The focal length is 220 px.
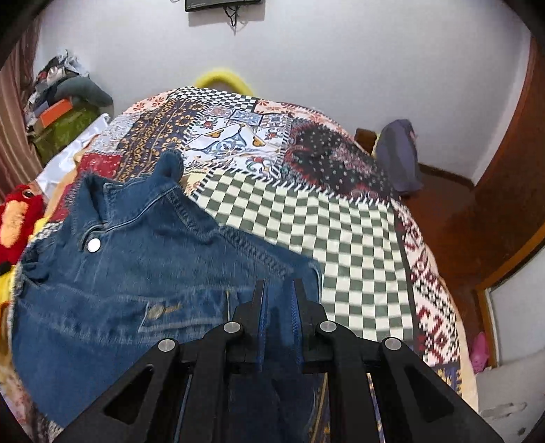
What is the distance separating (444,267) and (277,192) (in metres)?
1.085

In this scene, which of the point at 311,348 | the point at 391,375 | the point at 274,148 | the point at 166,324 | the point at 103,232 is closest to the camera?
the point at 391,375

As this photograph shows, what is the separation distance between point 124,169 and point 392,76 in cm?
135.9

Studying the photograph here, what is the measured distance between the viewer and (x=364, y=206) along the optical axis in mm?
285

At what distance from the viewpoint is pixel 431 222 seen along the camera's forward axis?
1.028 metres

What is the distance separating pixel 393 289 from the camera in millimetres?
203

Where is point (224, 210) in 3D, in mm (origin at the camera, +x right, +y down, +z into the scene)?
(-55, -13, 243)

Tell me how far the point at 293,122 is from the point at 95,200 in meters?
0.416

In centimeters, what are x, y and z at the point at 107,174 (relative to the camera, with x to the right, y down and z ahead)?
(-35.7, -10.5, 35.6)

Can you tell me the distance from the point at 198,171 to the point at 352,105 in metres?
1.194

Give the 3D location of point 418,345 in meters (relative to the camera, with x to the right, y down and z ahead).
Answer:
(0.151, 0.127, 0.155)

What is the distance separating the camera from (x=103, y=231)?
18.8cm

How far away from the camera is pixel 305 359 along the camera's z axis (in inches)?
2.46

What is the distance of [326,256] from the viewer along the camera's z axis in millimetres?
232

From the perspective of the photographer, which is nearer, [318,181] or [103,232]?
[103,232]

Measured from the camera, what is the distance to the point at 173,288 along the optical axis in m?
0.157

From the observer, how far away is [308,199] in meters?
0.280

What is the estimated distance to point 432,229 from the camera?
0.999 meters

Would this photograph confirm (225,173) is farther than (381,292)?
Yes

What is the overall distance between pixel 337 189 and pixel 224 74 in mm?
1132

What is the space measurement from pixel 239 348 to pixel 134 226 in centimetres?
18.2

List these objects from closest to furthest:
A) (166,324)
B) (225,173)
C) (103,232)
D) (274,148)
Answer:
(166,324)
(103,232)
(225,173)
(274,148)
